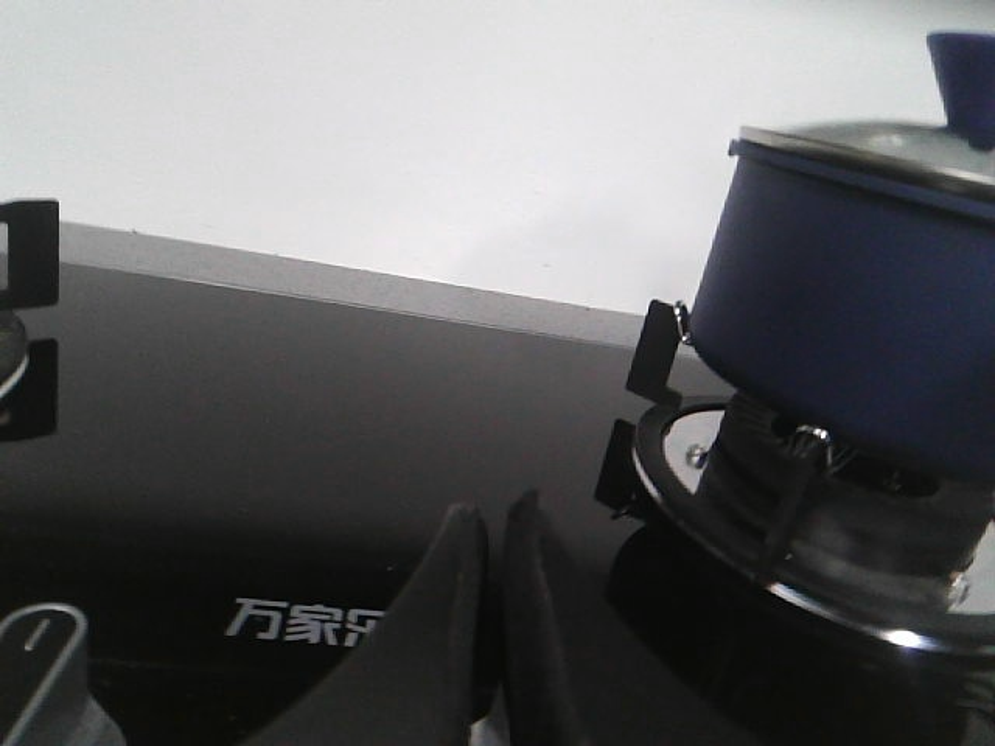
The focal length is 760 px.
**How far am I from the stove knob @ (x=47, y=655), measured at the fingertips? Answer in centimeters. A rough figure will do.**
Approx. 9 cm

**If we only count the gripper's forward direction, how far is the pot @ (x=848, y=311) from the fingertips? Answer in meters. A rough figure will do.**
Approx. 0.13 m

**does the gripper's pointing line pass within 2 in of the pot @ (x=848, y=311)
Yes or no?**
No

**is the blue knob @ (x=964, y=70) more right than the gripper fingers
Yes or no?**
Yes

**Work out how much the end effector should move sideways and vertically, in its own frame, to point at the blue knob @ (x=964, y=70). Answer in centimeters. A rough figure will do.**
Right by 16 cm / up by 7 cm

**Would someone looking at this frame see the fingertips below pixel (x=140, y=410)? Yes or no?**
Yes

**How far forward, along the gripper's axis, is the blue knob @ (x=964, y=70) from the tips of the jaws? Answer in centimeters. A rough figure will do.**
Approx. 18 cm

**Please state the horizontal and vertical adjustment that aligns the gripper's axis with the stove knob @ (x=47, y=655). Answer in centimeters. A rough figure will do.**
Left by 8 cm / down by 3 cm

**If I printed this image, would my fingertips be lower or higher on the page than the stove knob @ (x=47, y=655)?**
Higher

